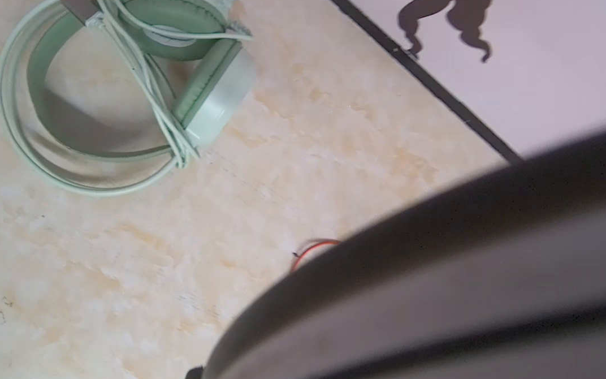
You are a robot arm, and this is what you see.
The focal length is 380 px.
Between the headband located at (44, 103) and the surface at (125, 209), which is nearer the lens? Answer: the headband located at (44, 103)
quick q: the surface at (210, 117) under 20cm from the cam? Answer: no
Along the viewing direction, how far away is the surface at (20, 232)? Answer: 29.3cm
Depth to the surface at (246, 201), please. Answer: 42.1cm
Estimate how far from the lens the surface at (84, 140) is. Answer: 32.7cm
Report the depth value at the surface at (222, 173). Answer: 40.6cm
